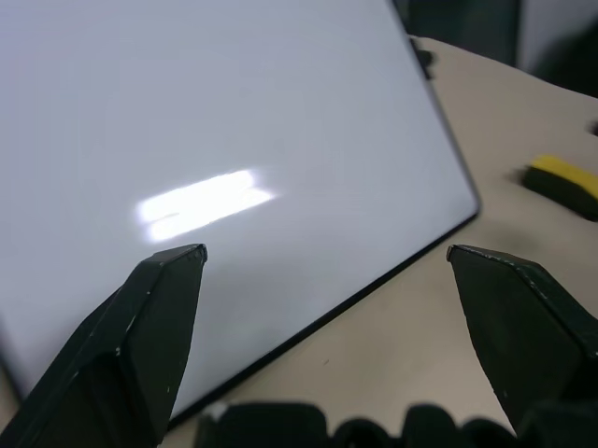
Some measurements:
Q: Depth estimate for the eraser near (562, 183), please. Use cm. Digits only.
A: 30.1
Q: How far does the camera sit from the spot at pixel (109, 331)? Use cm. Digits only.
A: 6.0
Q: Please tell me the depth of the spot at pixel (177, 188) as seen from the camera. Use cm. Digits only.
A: 16.8
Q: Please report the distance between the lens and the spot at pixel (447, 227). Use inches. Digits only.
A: 10.5
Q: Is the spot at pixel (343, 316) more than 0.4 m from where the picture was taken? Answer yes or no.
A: No
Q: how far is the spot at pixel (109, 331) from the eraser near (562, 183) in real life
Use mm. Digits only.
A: 350
